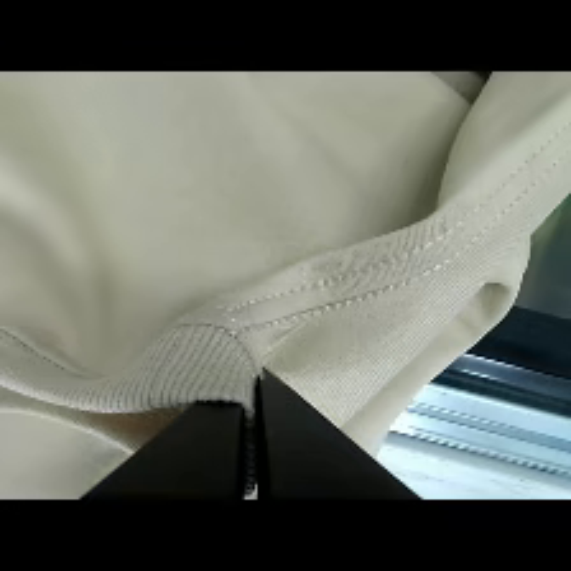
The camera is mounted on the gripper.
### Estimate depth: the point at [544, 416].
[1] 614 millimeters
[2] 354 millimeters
2

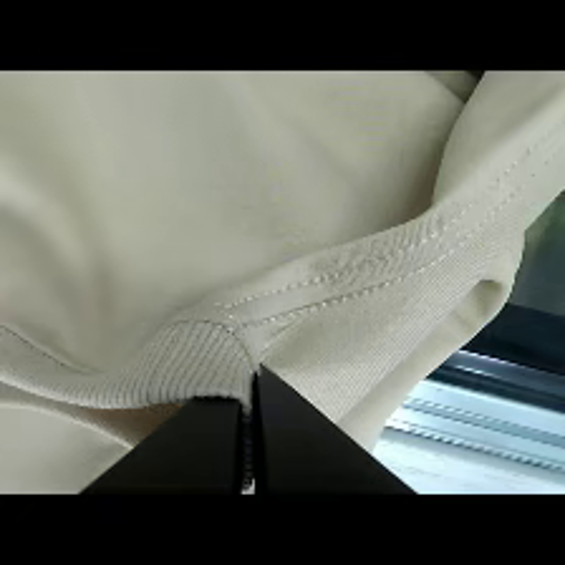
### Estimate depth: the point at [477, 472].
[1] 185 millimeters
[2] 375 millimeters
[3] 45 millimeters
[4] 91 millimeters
2

